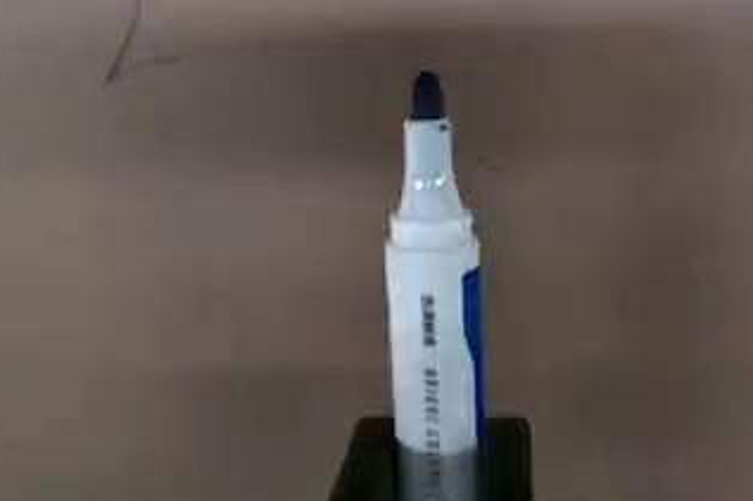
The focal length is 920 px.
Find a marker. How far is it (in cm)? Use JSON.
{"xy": [431, 245], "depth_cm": 13.4}
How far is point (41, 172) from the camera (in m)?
0.20
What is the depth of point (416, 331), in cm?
13.5
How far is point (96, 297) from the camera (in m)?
0.20
